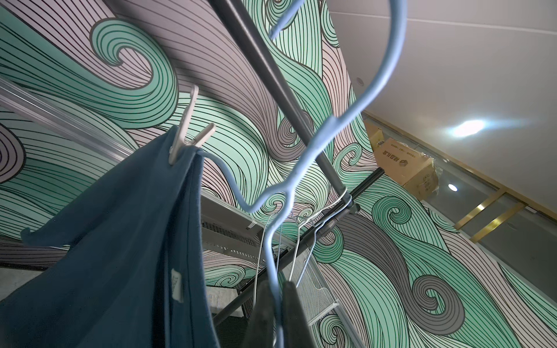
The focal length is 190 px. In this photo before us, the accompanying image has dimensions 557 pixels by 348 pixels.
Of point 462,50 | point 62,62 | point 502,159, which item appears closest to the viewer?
point 62,62

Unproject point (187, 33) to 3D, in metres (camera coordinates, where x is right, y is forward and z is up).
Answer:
(-0.170, 0.382, 0.264)

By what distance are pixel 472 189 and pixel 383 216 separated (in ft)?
6.445

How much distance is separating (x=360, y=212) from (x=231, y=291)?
0.739 meters

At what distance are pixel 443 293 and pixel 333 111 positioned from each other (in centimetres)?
69.6

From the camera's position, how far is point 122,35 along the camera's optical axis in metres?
0.346

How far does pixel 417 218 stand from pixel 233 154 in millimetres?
773

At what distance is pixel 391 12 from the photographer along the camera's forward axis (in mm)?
71

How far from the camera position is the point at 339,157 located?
0.785 metres

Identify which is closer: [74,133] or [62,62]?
[62,62]

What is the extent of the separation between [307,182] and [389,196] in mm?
409

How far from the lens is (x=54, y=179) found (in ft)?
1.413

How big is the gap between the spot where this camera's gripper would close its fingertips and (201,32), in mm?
460

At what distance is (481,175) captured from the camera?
198.2 cm

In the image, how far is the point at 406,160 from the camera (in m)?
1.947

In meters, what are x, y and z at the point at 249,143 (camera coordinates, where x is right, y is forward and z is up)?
(-0.075, 0.581, 0.096)

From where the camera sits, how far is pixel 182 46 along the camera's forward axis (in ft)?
1.277

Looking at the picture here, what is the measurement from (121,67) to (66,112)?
134 millimetres

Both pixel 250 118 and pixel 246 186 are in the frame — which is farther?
pixel 246 186

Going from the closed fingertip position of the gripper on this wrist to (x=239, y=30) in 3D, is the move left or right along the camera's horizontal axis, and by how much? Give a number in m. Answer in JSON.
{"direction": "left", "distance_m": 0.025}

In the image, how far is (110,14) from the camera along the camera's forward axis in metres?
0.326

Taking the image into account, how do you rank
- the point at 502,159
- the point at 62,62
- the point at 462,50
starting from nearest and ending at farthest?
the point at 62,62 → the point at 462,50 → the point at 502,159

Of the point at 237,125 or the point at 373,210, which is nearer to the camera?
the point at 237,125

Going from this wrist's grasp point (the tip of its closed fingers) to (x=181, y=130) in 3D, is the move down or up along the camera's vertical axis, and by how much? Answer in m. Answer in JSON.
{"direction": "up", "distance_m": 0.084}

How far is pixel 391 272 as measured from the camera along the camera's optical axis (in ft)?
2.542

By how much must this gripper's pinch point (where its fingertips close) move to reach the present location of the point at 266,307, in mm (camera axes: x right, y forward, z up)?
(-3, -22, 5)

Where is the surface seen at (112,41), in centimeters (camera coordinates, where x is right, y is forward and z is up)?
(-28.7, 34.6, 22.6)
